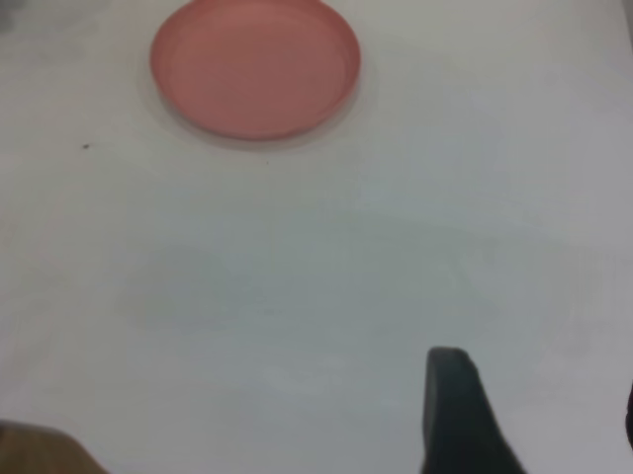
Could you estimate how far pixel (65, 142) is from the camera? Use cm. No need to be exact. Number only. 55
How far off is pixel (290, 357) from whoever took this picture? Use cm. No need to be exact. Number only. 45
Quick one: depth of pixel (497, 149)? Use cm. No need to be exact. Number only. 55
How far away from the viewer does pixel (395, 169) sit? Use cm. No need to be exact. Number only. 54
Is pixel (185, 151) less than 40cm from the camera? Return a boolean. false
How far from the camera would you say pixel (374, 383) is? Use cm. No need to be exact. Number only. 44
